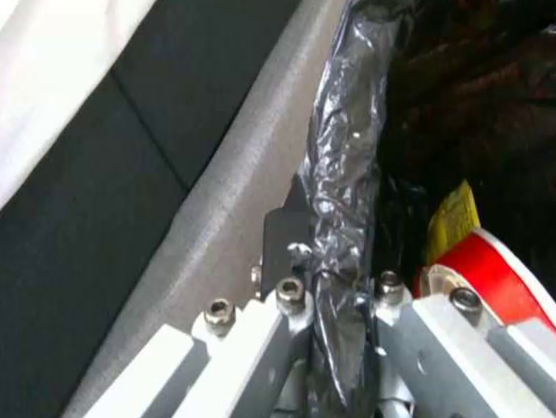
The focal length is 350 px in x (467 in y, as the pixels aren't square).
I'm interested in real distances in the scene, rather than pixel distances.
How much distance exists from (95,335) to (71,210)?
3.51 inches

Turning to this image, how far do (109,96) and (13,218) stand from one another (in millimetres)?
88

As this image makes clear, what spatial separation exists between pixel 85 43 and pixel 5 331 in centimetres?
15.4

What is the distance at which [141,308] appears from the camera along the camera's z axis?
310 millimetres

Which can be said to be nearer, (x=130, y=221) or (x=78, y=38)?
(x=78, y=38)

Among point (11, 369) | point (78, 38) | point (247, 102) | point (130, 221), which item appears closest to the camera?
point (78, 38)

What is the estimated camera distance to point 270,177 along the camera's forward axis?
389 mm

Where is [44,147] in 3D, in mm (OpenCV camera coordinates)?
(-140, -27, 201)

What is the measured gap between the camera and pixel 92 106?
242mm

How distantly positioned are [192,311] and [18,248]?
0.161 meters

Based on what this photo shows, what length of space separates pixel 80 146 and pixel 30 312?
3.72 inches

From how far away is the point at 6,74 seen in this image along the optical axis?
0.160 m

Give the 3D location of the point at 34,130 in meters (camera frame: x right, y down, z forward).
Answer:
(-0.136, -0.033, 0.187)

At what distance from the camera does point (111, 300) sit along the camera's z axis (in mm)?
293

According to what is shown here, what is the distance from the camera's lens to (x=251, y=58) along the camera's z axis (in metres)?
0.376

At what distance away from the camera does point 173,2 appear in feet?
0.913

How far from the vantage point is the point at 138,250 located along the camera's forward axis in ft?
1.003

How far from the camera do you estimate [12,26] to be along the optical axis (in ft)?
0.512

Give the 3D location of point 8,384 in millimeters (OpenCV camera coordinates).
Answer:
(-189, 92, 235)

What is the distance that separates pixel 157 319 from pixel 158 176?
0.098 m

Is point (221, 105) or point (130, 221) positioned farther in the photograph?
point (221, 105)

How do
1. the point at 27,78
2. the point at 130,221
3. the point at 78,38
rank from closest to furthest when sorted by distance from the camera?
the point at 27,78
the point at 78,38
the point at 130,221

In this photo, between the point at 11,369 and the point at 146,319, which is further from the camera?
the point at 146,319
